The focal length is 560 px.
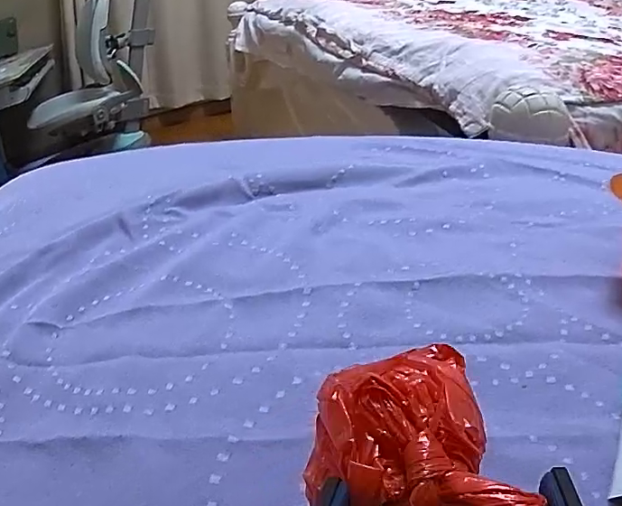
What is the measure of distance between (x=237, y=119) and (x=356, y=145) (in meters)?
1.96

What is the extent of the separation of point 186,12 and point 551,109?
2.49 m

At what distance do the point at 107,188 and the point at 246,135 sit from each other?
1872mm

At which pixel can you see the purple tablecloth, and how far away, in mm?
(77, 326), 266 mm

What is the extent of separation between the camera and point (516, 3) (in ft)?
5.51

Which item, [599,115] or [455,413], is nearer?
[455,413]

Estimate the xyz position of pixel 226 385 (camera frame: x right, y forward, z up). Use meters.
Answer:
(-0.035, 0.219, -0.052)

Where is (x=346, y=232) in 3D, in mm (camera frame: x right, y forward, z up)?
(20, 319, 12)

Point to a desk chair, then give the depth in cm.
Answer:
(95, 91), 214.3 cm

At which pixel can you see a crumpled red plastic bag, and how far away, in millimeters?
[429,498], 104 millimeters

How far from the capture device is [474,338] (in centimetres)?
23.0

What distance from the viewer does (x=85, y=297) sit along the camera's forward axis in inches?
11.34

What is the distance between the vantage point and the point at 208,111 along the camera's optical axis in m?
2.91

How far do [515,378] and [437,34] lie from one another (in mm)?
793

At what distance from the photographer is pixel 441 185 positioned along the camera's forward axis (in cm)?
36.9

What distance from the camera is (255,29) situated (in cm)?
176.2

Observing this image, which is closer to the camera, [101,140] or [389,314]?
[389,314]

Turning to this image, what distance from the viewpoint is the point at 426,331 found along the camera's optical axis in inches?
9.34

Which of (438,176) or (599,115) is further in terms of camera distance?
(599,115)

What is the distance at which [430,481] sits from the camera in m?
0.11
